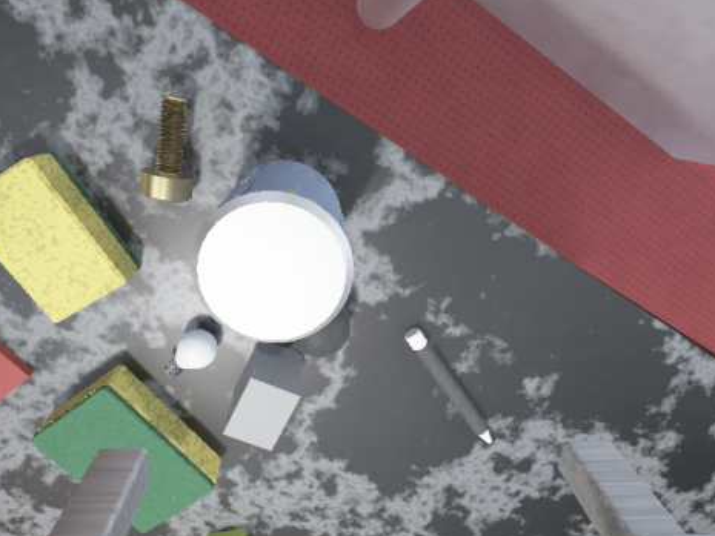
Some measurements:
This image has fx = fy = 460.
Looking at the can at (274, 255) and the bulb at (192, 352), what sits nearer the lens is the can.
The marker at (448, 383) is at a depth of 35.4 cm.
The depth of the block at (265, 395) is 29.5 cm.
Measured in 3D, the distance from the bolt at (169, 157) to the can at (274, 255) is 11.6 cm.
